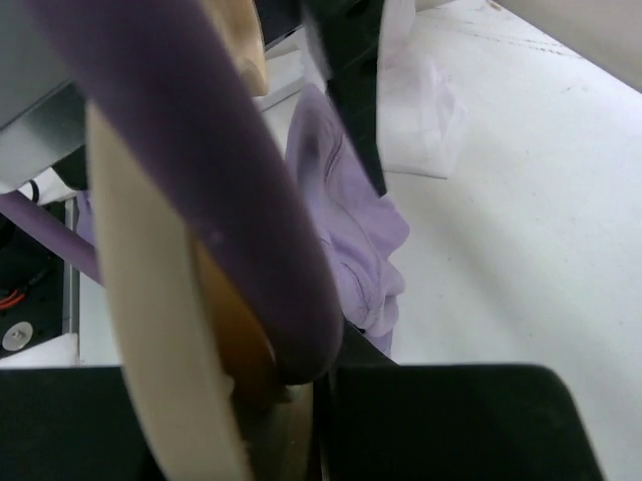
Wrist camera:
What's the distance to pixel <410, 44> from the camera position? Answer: 599 millimetres
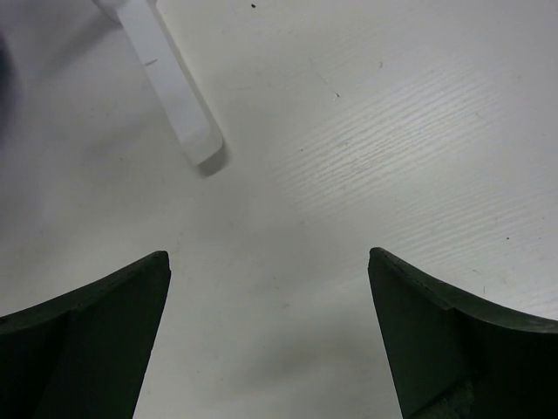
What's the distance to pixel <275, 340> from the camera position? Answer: 263 millimetres
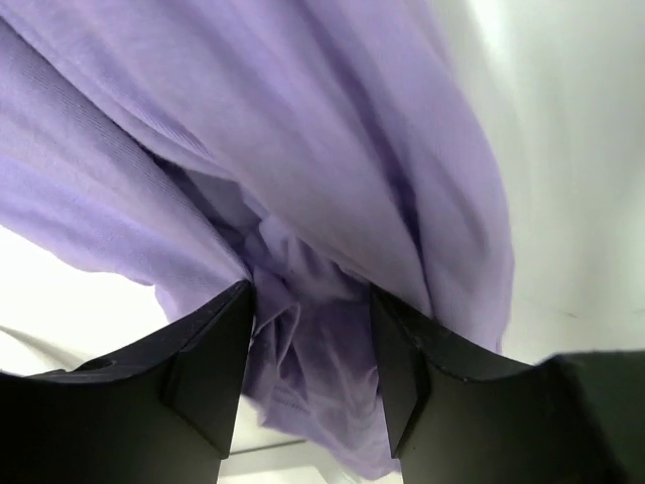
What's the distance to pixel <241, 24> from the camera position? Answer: 102 millimetres
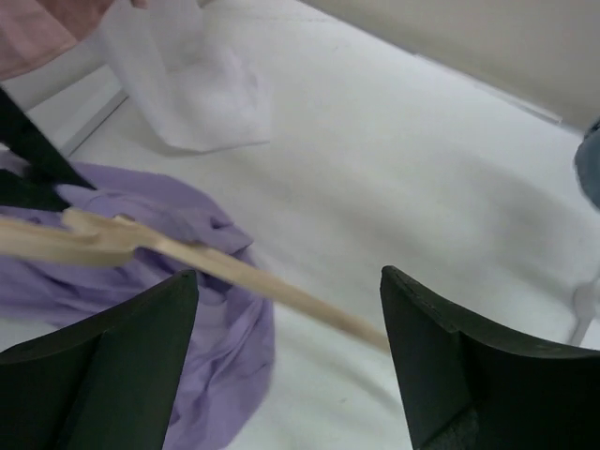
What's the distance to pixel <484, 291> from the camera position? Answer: 397 millimetres
